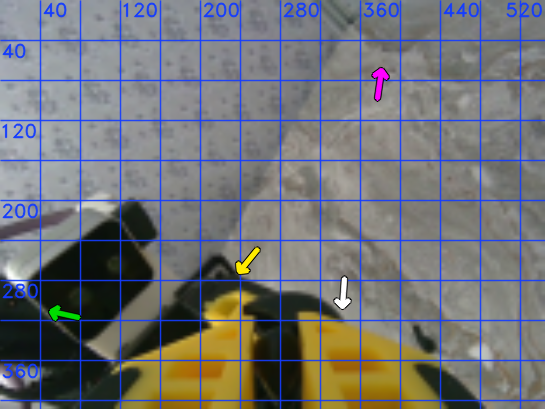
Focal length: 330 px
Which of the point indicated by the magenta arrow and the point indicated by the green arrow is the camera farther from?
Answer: the point indicated by the magenta arrow
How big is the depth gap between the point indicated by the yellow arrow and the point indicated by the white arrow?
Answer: about 0.228 metres
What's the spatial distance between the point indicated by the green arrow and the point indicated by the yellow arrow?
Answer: about 0.538 metres
